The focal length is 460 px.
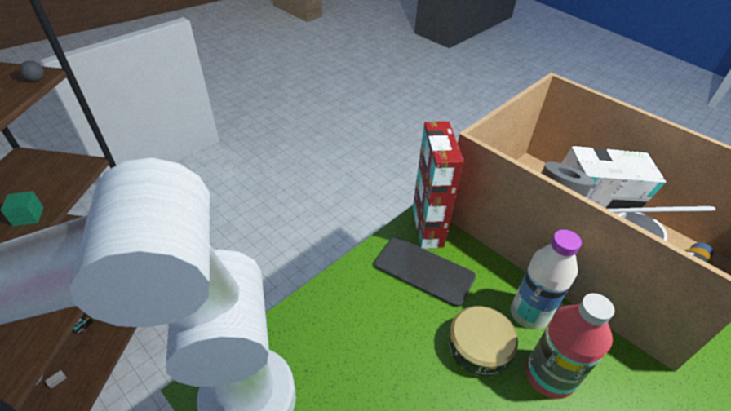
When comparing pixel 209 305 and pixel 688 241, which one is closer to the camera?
pixel 209 305

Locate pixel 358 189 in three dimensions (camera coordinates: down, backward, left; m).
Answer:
(-0.068, -1.940, 0.030)

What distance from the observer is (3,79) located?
996 millimetres

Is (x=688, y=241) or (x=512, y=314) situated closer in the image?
(x=512, y=314)

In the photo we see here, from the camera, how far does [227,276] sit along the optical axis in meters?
0.372

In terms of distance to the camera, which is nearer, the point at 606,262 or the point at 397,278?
the point at 606,262

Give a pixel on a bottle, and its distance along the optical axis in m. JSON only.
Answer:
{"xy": [570, 346], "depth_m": 0.482}

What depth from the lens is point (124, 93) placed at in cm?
170.8

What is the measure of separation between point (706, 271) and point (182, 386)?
0.611m

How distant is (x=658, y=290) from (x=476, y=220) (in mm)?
258

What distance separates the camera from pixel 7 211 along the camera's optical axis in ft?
3.309

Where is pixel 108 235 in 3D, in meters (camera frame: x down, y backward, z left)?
(0.018, -0.278, 0.157)

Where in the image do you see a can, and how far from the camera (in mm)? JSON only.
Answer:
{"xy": [482, 341], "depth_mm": 568}

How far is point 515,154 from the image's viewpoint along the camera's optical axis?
852 mm

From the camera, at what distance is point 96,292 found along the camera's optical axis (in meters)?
0.286

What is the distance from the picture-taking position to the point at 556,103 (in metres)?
0.797

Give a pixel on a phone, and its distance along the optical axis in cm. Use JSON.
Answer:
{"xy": [426, 271], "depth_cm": 67.6}

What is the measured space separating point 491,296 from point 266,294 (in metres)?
1.051

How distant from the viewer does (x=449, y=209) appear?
65.8 cm

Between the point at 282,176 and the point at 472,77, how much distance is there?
1.337m
